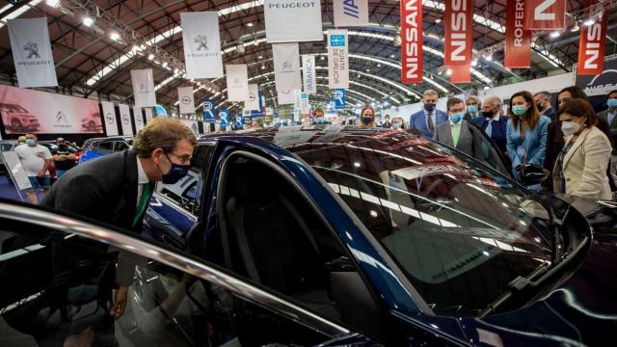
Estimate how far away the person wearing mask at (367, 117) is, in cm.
486.7
